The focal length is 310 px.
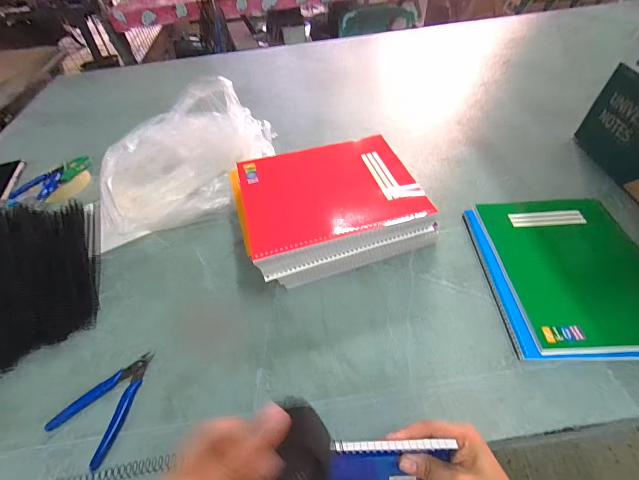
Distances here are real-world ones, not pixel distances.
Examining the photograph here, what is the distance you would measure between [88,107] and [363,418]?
53.94 inches

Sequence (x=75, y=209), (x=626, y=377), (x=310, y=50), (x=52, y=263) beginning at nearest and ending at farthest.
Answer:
(x=626, y=377) → (x=52, y=263) → (x=75, y=209) → (x=310, y=50)

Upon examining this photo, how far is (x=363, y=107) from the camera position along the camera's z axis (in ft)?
2.719

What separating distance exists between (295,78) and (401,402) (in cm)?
98.6

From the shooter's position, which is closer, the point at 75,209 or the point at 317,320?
the point at 317,320

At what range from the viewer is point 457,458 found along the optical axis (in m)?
0.269

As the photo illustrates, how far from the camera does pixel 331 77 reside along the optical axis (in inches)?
38.95

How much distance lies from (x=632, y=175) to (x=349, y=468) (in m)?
0.646

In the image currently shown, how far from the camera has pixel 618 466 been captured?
0.967 metres

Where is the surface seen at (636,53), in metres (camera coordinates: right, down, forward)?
(0.523, -0.307, 0.504)

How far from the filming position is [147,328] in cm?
43.3

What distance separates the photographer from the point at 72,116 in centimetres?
108.0

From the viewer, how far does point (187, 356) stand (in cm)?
40.2

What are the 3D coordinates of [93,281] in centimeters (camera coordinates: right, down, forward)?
(-36.4, 6.7, 49.3)

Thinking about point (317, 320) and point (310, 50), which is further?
point (310, 50)

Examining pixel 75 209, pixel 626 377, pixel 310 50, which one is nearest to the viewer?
pixel 626 377

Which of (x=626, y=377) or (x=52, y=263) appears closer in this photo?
(x=626, y=377)

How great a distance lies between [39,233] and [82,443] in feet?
1.145

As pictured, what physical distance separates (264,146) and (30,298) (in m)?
0.473

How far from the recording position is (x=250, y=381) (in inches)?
14.81

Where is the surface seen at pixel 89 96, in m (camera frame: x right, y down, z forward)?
(-0.844, -0.526, 1.121)

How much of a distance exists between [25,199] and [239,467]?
748 mm

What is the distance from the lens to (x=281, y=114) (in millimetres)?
840
